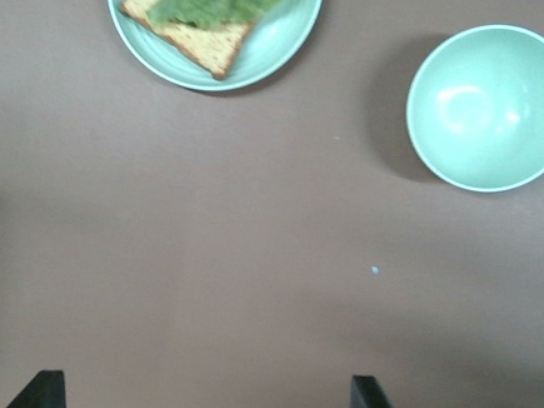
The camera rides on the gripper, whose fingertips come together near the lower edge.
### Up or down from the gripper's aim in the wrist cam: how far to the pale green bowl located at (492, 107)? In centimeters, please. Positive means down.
-13.8

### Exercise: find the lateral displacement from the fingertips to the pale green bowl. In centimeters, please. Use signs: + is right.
23.9

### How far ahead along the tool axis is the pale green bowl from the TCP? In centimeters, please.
28.5

